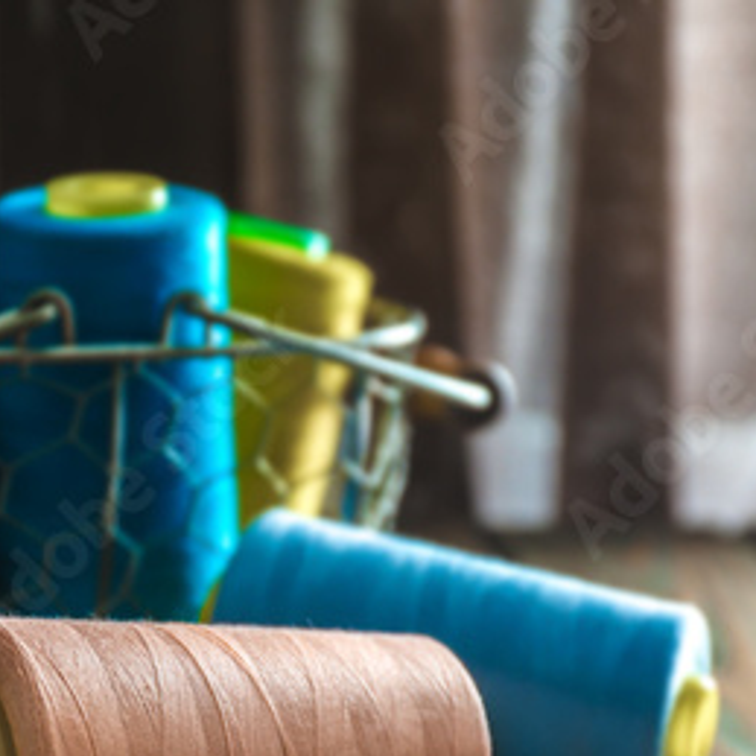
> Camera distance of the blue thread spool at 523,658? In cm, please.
Around 58.0 centimetres
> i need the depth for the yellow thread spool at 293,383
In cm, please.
Around 66.1 centimetres
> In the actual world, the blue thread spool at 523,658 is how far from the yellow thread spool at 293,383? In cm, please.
Around 11.3 centimetres
